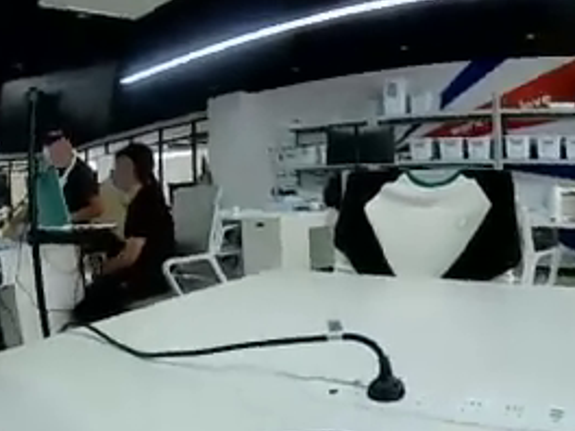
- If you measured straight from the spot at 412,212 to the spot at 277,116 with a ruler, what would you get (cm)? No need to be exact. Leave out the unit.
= 504
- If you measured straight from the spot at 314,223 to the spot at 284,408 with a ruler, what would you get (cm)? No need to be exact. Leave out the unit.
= 346
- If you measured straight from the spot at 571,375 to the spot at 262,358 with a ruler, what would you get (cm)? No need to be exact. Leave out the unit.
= 37
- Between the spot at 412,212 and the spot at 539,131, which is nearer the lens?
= spot at 412,212
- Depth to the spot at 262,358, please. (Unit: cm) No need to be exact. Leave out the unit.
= 55
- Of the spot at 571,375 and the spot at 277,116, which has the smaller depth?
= spot at 571,375
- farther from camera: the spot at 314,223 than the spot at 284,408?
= yes
